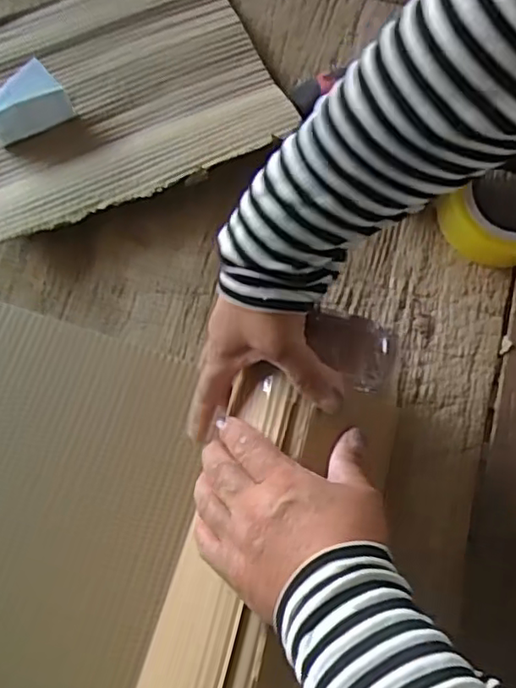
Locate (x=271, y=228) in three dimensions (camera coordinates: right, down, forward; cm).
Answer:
(0.8, -6.6, 35.7)

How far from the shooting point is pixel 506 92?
0.28 meters

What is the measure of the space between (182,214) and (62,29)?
241 mm

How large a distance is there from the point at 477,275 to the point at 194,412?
0.976ft

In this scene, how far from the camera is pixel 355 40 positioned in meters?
0.63

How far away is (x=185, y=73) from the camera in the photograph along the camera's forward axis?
61.3 centimetres

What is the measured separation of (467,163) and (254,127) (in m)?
0.30

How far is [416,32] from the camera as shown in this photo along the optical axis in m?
0.29

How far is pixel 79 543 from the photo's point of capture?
55.0cm

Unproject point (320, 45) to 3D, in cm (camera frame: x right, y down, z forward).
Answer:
(6.2, -29.8, 62.4)

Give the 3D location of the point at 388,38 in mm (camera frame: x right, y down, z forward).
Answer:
(65, -151, 310)

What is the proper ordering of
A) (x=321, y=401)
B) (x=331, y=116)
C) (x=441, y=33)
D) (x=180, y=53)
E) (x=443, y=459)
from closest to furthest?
1. (x=441, y=33)
2. (x=331, y=116)
3. (x=321, y=401)
4. (x=443, y=459)
5. (x=180, y=53)

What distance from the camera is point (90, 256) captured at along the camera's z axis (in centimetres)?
56.5

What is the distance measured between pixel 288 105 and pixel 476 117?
12.42 inches

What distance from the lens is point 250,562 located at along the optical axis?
35.3 centimetres

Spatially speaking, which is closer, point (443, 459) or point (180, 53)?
point (443, 459)

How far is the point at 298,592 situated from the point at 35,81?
49.5 centimetres

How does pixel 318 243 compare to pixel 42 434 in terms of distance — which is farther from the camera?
pixel 42 434

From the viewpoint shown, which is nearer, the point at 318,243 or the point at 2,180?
the point at 318,243

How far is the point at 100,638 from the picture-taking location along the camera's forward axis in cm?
51.2

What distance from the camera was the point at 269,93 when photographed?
591 mm

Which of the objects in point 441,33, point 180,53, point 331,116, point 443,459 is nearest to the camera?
point 441,33

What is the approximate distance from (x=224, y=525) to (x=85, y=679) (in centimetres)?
22.7
